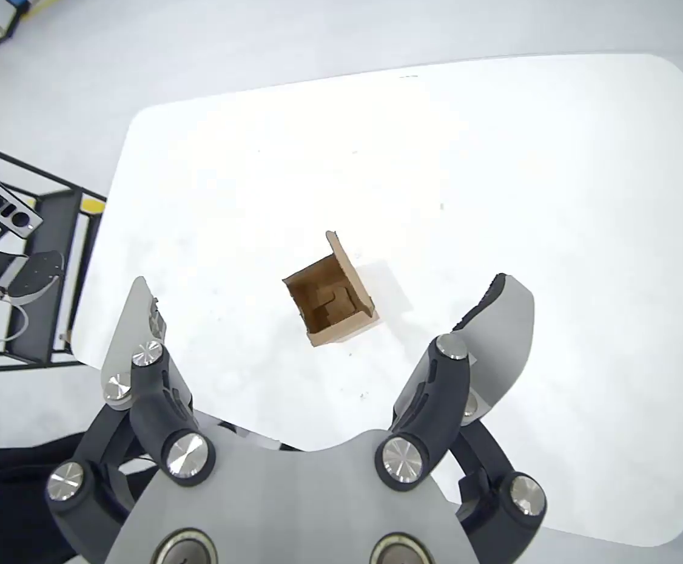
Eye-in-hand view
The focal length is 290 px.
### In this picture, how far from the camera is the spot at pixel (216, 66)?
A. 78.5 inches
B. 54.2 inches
B. 54.2 inches

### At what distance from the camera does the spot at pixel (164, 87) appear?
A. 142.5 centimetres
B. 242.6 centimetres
A. 142.5 centimetres

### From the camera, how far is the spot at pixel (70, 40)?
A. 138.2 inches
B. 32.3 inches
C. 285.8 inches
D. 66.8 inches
D. 66.8 inches

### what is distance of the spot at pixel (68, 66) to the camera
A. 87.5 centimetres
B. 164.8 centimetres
B. 164.8 centimetres

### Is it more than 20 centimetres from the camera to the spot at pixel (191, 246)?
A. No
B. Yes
B. Yes

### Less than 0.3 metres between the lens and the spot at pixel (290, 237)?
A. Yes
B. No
B. No

